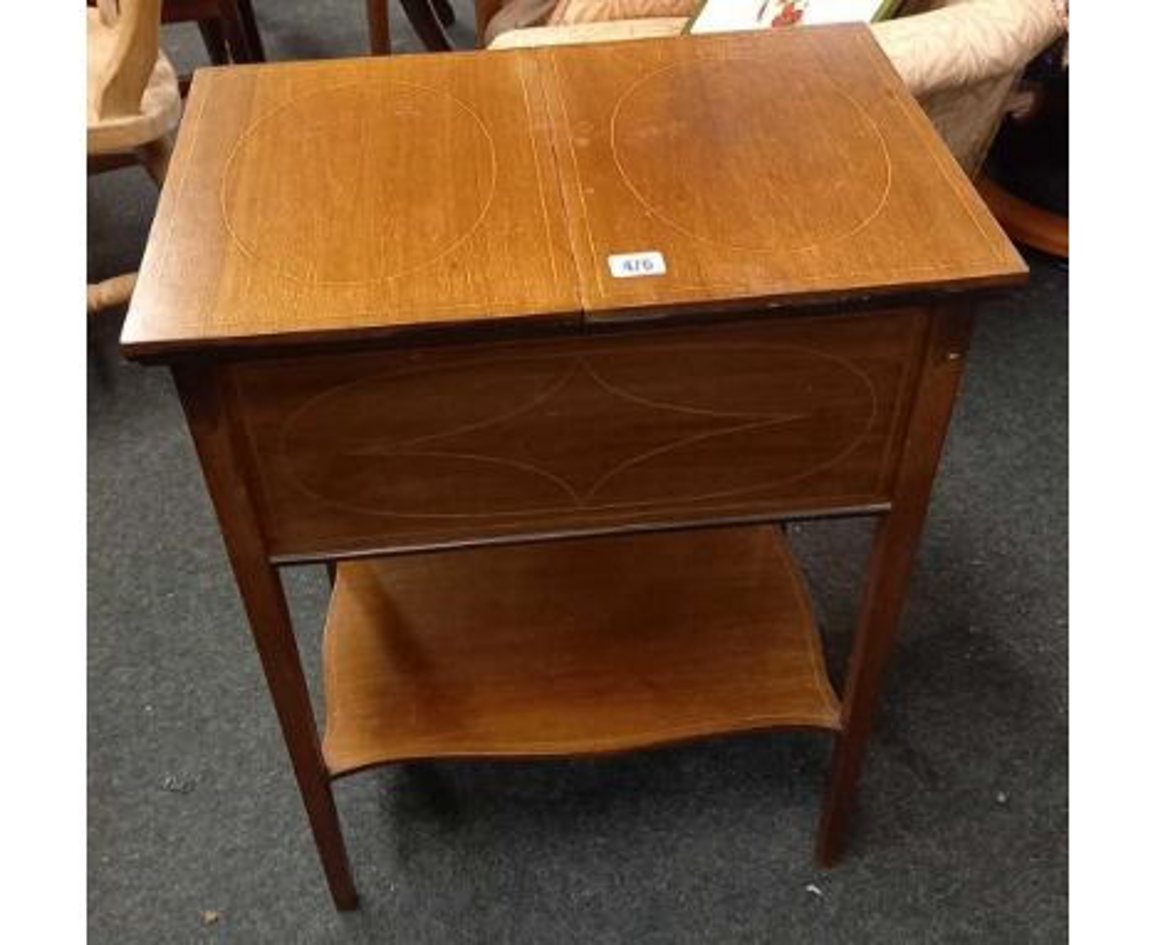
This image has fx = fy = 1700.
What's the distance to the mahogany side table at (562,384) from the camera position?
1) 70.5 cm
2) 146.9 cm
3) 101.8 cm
3)
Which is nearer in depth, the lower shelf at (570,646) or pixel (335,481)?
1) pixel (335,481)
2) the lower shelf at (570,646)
1)
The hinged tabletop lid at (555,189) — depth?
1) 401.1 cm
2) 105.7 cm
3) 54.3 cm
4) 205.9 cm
2)
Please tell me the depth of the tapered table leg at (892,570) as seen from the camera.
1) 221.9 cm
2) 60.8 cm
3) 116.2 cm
3)
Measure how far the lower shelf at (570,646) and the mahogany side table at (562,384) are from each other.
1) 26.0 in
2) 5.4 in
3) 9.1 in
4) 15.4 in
4)
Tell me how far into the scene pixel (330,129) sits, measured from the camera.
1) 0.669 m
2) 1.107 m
2)
